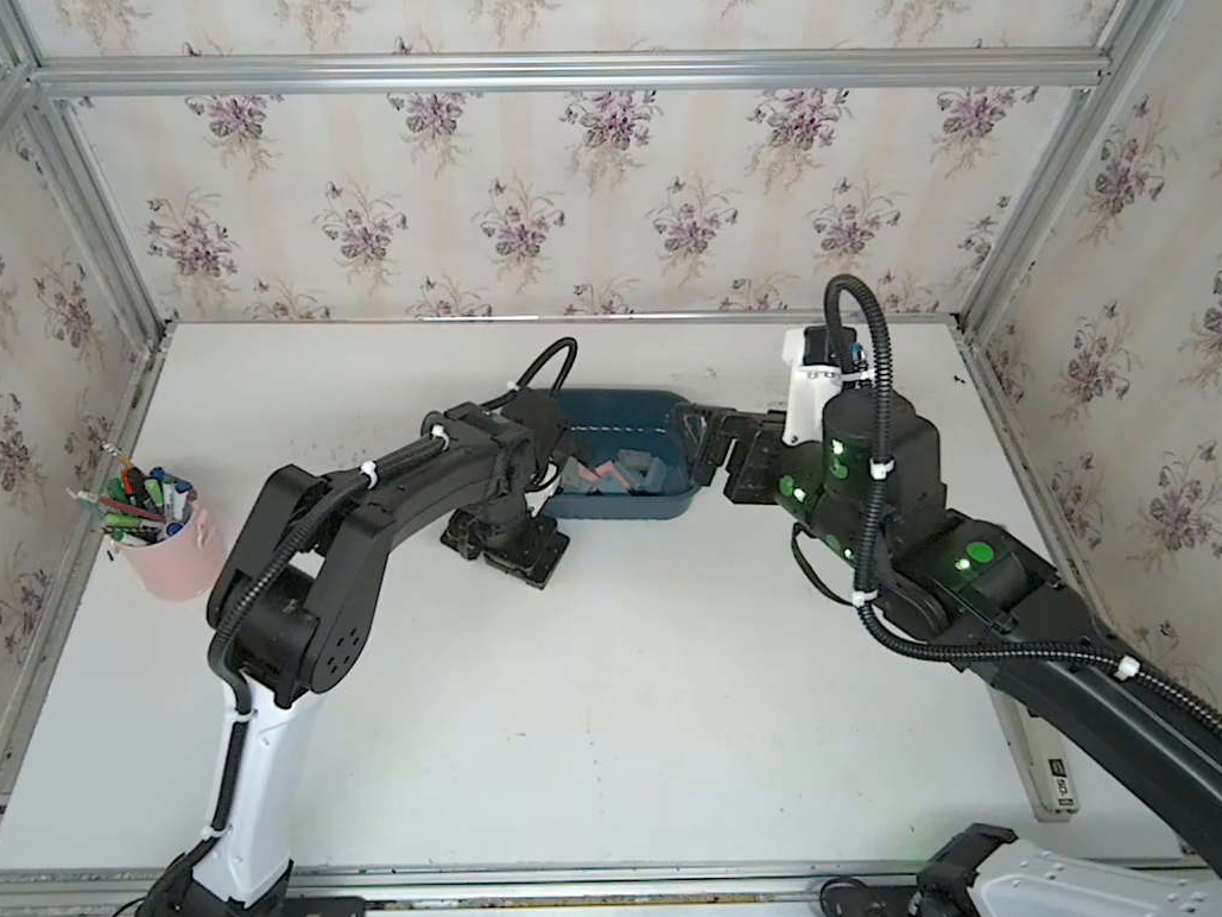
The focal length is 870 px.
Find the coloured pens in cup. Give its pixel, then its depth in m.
(140, 506), 0.902 m
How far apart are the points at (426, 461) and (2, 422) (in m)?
0.57
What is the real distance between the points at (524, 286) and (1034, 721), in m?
0.79
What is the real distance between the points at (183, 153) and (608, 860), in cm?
90.6
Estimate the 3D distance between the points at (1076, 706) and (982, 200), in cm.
81.8
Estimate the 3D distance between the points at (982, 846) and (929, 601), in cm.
28.4
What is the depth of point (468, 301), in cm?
122.7
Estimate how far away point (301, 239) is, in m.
1.15
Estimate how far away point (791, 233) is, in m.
1.18
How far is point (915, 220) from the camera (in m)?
1.15
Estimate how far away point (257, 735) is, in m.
0.58
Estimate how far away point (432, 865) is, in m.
0.79
